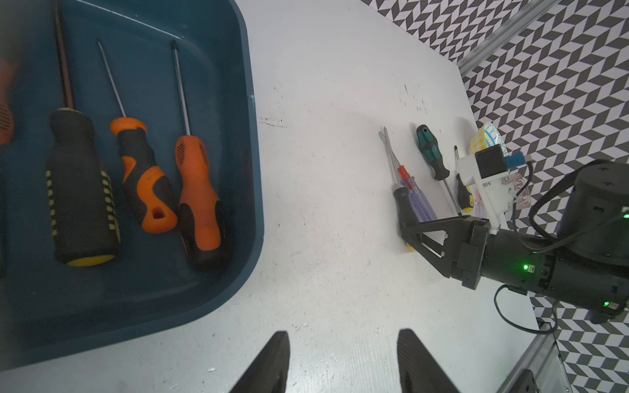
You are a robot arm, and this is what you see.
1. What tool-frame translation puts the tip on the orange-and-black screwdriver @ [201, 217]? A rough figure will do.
0.09 m to the left, 0.01 m up, 0.08 m forward
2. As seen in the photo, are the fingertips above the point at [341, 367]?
yes
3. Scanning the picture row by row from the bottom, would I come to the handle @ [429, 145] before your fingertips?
no
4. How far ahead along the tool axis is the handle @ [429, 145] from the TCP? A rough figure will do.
0.35 m
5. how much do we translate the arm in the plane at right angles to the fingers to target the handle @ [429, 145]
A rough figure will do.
0.18 m to the right, 0.00 m up
